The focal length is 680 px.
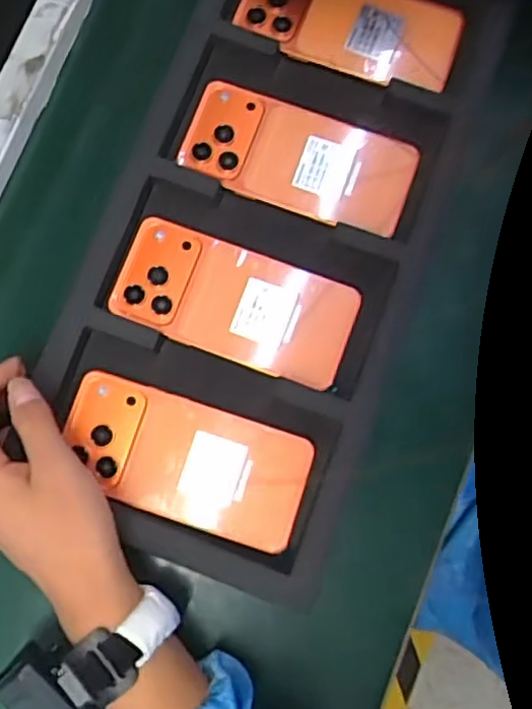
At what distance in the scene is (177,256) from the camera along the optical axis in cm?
46.8

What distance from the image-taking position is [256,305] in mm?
467

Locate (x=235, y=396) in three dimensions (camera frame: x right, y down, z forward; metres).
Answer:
(-0.021, 0.028, 0.458)

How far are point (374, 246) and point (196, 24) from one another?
207mm

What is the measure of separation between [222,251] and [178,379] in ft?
0.31

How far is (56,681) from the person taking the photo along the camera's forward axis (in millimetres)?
391

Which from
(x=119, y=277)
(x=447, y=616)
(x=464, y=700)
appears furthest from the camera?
(x=464, y=700)

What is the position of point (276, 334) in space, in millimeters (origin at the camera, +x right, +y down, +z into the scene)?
(7, -14, 466)

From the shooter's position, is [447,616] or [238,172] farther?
[447,616]

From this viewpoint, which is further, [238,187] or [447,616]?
[447,616]

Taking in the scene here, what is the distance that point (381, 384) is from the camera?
45.6 cm

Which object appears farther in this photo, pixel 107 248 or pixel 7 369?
pixel 107 248

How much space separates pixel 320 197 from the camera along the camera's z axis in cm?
47.9

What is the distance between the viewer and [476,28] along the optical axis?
49.2 centimetres

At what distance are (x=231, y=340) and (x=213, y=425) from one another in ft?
0.19

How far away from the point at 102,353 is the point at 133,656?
0.19m

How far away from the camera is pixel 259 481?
0.45 meters

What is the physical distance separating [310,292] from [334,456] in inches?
4.44

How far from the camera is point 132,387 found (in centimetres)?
45.4

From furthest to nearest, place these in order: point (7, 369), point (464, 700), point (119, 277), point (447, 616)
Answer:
point (464, 700) > point (447, 616) > point (119, 277) > point (7, 369)

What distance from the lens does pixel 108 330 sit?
0.45 m

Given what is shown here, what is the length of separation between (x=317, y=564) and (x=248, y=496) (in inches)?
2.39

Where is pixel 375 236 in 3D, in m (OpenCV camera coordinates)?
(0.076, -0.082, 0.470)
